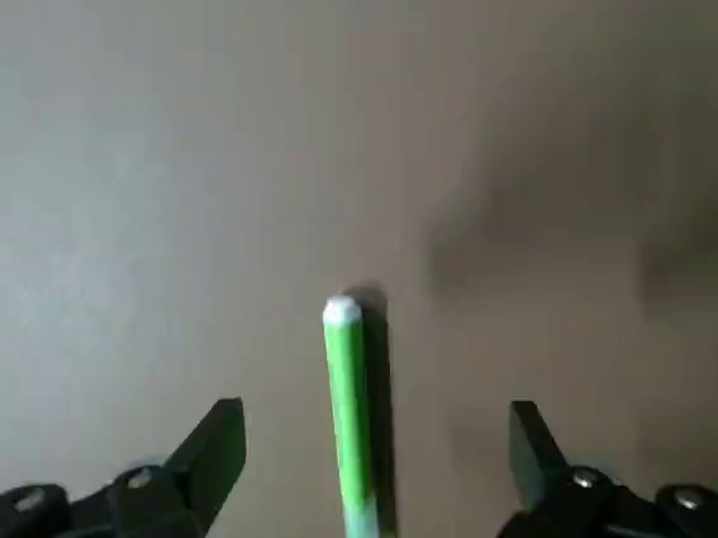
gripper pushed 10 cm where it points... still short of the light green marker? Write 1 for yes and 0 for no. 0
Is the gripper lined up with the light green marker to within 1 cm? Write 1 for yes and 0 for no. 0
